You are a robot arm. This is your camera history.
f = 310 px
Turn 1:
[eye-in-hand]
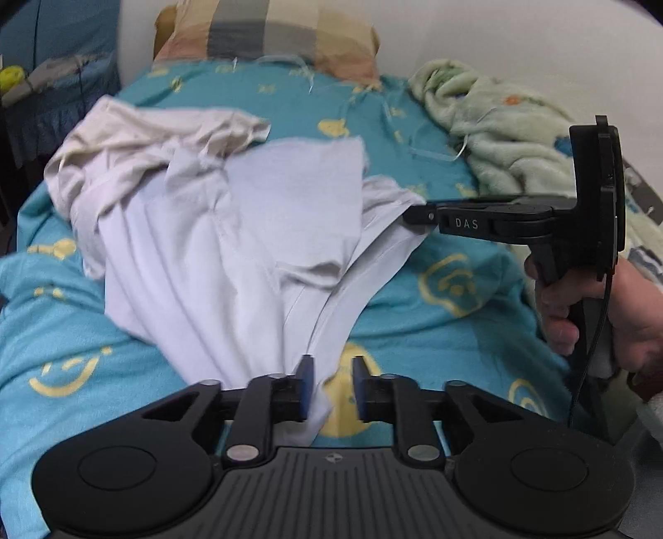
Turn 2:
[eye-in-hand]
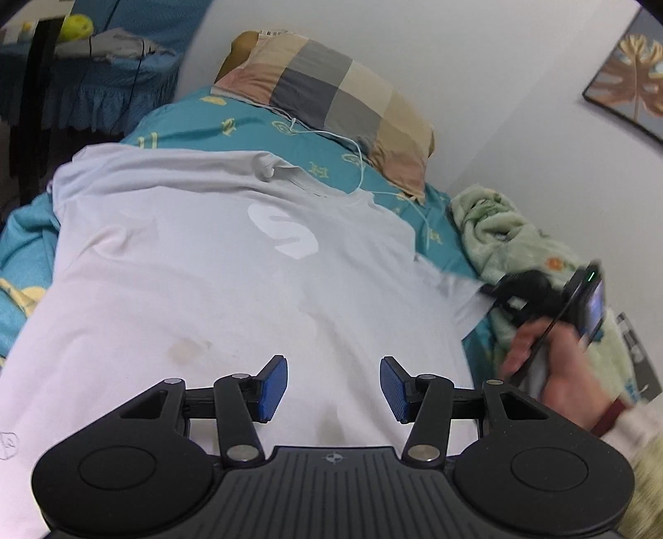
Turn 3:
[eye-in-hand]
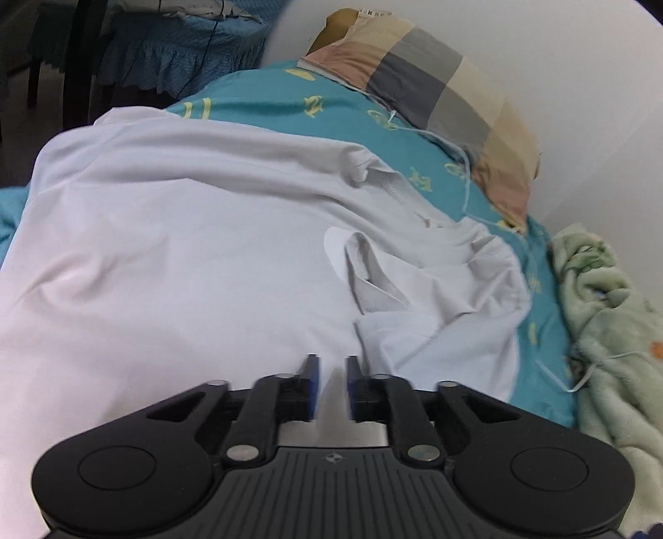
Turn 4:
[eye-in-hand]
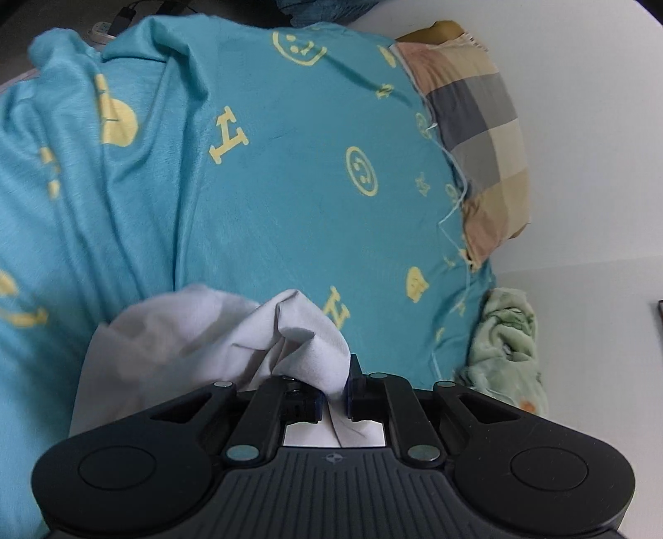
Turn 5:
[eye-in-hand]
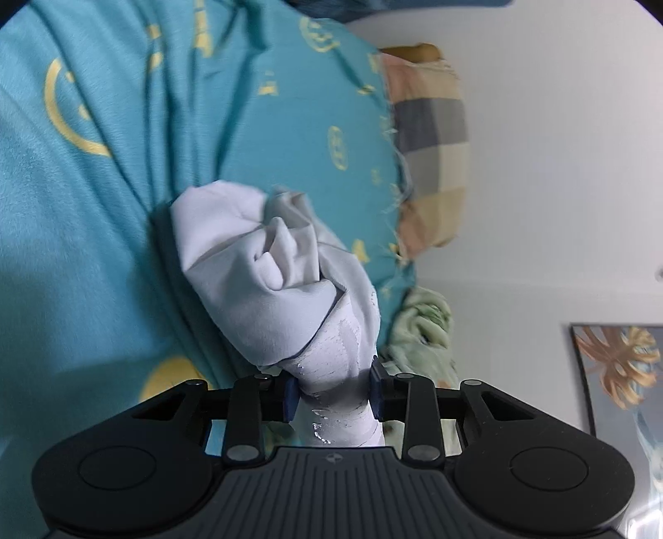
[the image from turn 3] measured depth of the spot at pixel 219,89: 0.334 metres
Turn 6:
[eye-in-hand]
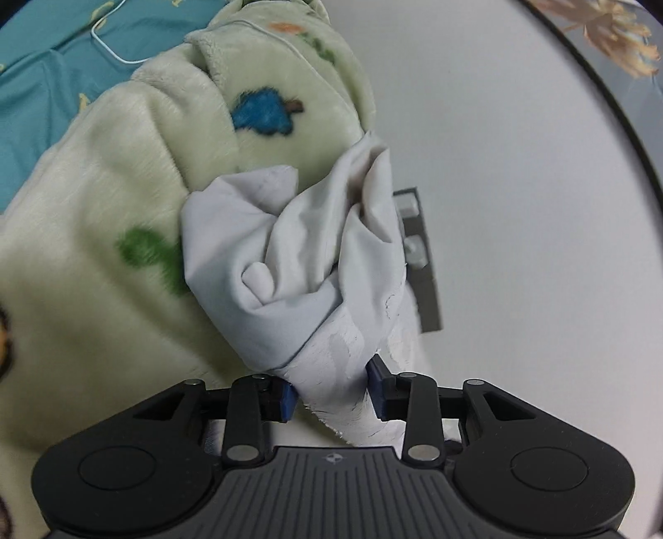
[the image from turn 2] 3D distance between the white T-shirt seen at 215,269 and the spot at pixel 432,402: 0.237 metres
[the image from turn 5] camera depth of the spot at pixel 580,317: 1.123 metres
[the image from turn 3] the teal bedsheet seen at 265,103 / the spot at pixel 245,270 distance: 0.252 metres
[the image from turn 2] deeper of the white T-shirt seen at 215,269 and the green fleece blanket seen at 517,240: the green fleece blanket
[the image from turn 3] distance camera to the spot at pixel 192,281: 0.160 metres
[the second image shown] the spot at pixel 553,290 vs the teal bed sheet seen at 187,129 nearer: the spot at pixel 553,290
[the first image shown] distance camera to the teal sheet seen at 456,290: 0.278 metres
